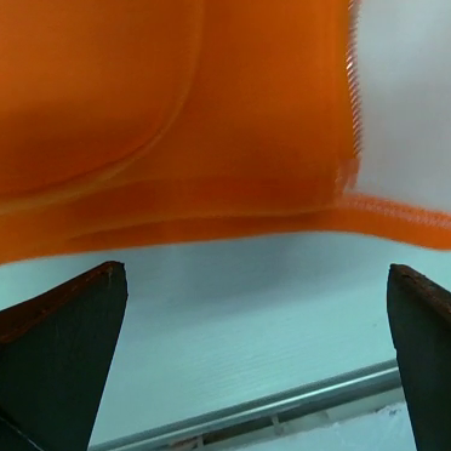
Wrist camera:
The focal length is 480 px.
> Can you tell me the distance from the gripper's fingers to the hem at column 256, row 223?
Estimated at 52 mm.
